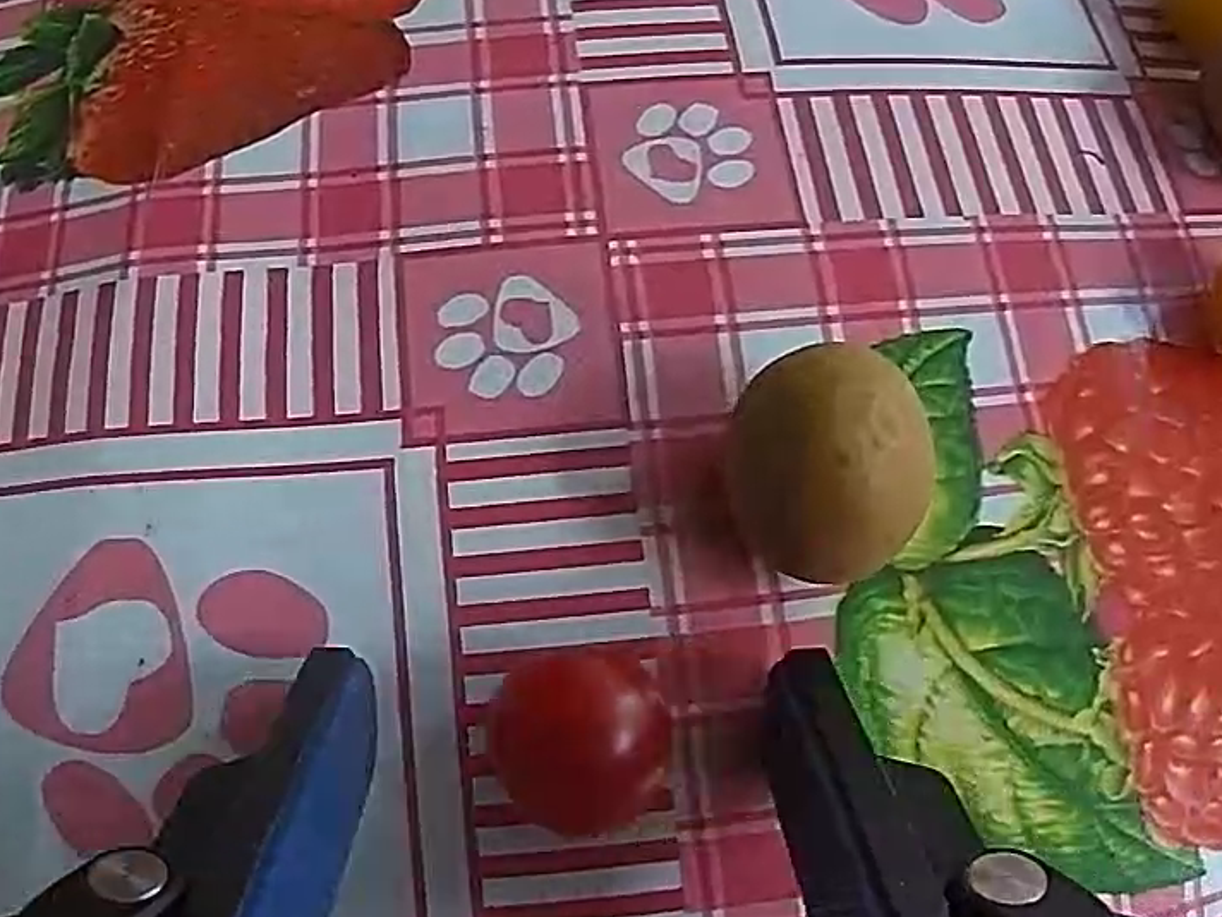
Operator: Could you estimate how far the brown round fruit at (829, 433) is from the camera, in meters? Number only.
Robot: 0.113
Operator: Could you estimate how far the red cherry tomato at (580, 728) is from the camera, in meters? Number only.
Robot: 0.111
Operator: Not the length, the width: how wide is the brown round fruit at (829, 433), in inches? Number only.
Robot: 1.0
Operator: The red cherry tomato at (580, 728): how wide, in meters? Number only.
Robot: 0.020
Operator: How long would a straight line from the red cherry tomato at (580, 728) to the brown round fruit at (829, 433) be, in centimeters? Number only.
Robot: 4.2
